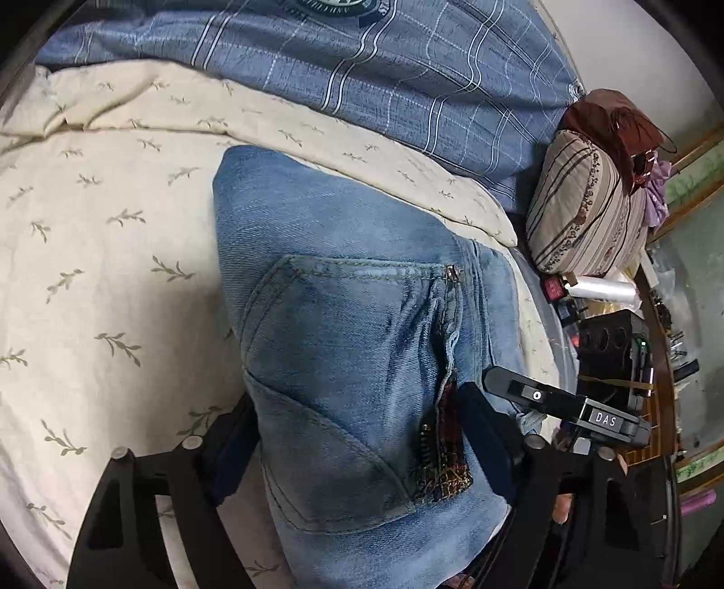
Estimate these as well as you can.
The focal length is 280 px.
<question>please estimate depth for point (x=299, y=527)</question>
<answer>7.6 centimetres</answer>
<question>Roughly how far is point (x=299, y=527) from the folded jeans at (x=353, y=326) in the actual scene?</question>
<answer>7.8 centimetres</answer>
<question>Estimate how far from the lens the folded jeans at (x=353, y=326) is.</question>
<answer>9.7 centimetres</answer>
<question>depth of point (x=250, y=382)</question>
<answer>9.2 centimetres</answer>
